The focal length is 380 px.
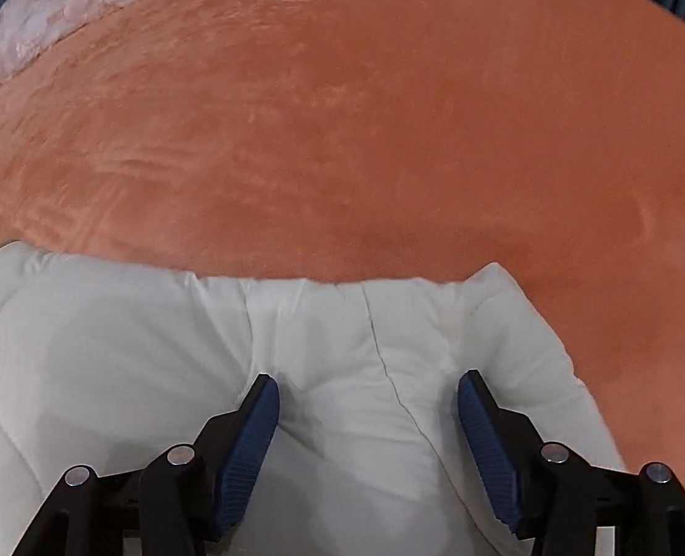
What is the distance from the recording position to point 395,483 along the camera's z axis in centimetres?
10.8

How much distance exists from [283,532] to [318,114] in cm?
26.9

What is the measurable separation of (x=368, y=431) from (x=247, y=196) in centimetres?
17.6

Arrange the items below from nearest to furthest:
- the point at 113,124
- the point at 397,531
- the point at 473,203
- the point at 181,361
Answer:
the point at 397,531 → the point at 181,361 → the point at 473,203 → the point at 113,124

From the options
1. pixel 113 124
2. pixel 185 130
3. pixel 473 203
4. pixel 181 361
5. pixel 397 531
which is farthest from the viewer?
pixel 113 124

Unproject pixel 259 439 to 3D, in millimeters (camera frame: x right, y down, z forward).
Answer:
(-23, 44, 95)

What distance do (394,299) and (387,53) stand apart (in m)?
0.281

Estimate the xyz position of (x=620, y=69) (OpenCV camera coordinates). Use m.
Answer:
(0.298, -0.231, 0.282)

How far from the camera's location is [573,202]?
201mm

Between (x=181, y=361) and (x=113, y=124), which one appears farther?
(x=113, y=124)

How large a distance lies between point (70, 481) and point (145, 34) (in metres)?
0.671

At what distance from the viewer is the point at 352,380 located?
12.8cm

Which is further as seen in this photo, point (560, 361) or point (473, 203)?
point (473, 203)

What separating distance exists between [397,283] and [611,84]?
0.332m

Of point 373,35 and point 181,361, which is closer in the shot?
point 181,361

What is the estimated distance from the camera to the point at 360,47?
0.324m

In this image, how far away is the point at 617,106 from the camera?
249mm

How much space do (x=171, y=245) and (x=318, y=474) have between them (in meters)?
0.179

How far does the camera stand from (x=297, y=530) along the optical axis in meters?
0.102

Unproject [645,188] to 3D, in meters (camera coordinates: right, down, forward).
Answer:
(0.213, -0.065, 0.200)

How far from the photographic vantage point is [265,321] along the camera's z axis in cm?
14.6

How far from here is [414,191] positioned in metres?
0.220

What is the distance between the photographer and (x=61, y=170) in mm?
308
